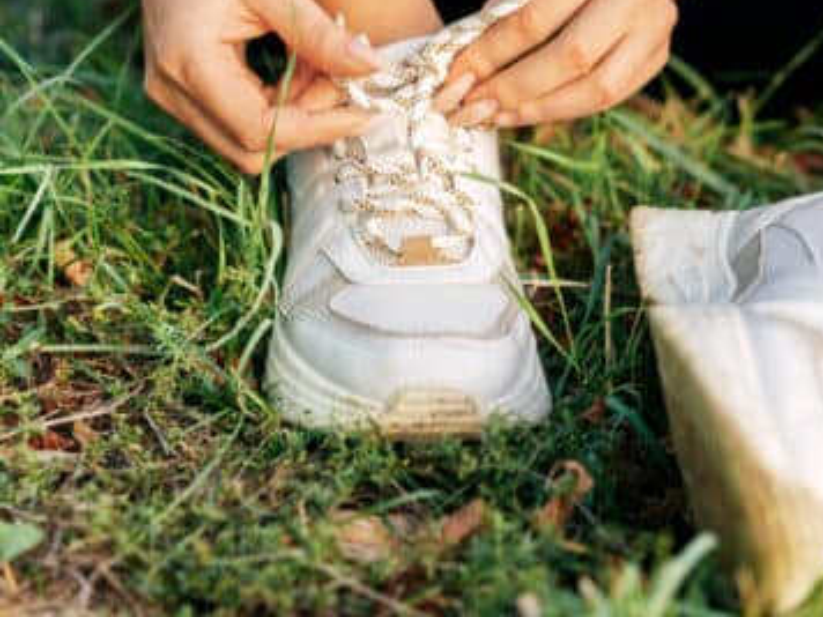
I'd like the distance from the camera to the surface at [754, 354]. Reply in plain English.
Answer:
From the viewpoint of this photo, the surface at [754, 354] is 669 millimeters away.
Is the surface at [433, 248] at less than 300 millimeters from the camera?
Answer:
No
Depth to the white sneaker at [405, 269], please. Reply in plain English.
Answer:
In this image, the depth of the white sneaker at [405, 269] is roughly 759 millimeters.
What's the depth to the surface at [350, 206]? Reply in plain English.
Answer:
Measured from the camera, the surface at [350, 206] is 781 millimeters away.
